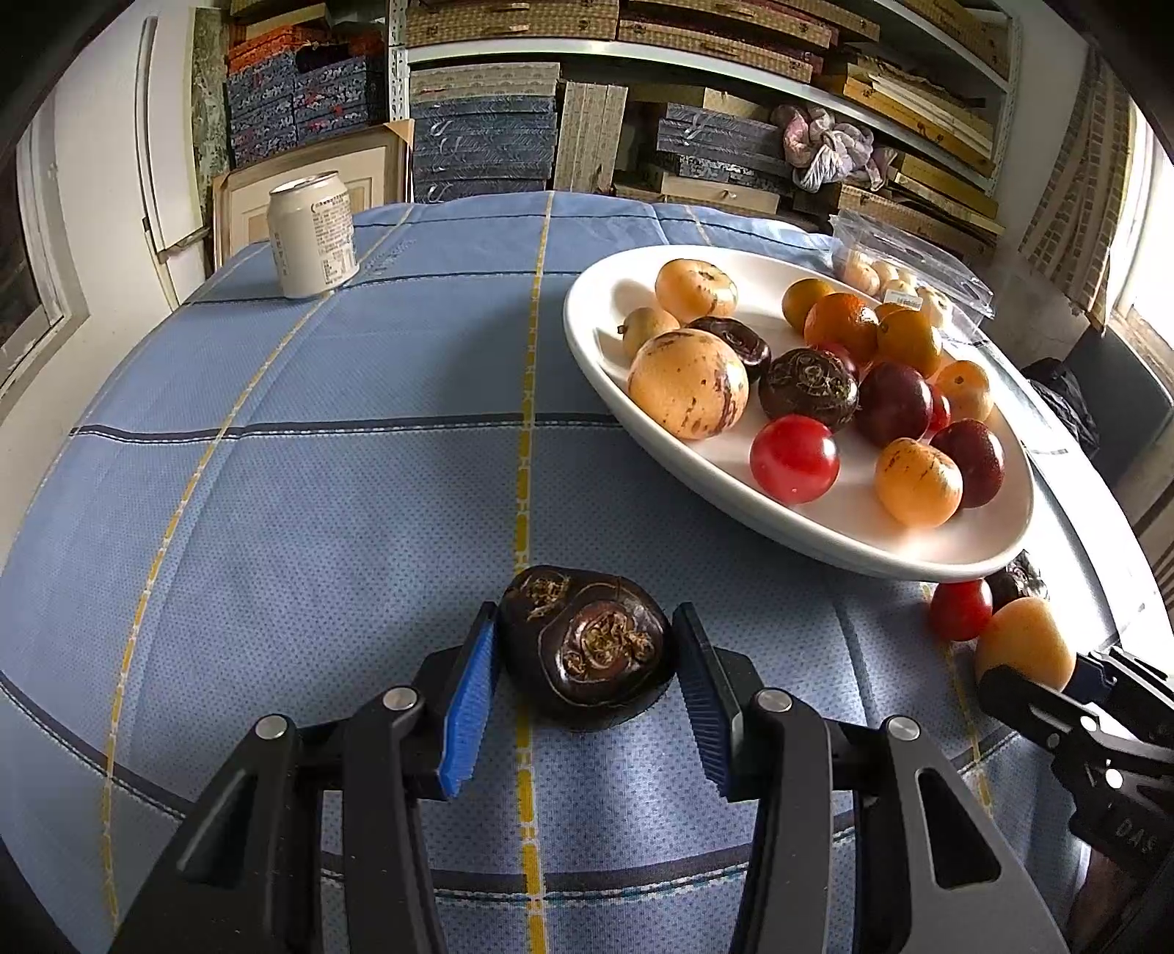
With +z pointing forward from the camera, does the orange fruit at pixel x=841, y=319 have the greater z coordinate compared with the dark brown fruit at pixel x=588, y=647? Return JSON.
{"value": "yes"}

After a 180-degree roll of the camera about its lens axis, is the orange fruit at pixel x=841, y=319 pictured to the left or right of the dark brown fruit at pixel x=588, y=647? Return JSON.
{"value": "left"}

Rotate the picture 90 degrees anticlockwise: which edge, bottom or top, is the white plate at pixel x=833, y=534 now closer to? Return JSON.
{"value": "top"}

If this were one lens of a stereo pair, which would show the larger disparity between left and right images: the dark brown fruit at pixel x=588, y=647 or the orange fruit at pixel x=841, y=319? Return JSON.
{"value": "the dark brown fruit"}

